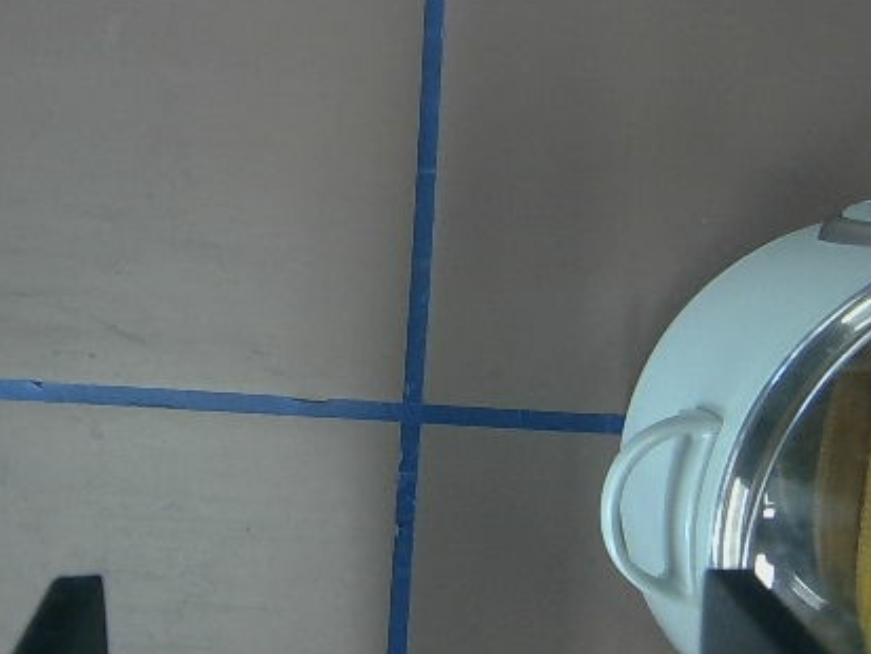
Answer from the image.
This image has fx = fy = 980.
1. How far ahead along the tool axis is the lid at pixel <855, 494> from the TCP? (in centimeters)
27.9 cm
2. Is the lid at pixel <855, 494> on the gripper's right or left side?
right
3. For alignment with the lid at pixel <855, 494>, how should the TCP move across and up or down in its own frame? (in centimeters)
23.3 cm to the right / 8.8 cm down
